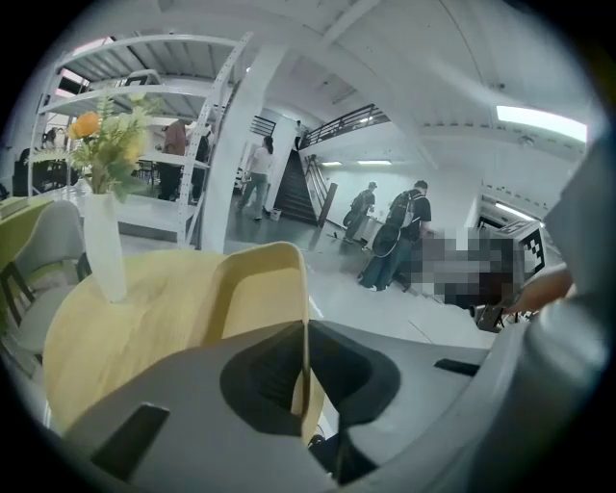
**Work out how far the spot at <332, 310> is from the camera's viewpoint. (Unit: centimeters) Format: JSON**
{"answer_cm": 146.1}

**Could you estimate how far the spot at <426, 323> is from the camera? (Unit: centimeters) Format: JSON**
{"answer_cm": 162.7}

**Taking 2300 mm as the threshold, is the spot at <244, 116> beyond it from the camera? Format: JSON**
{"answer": false}

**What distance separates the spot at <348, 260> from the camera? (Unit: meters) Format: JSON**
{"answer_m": 2.495}

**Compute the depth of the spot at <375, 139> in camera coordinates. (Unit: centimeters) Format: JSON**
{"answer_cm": 262.3}

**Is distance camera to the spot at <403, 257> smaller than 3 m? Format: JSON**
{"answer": true}

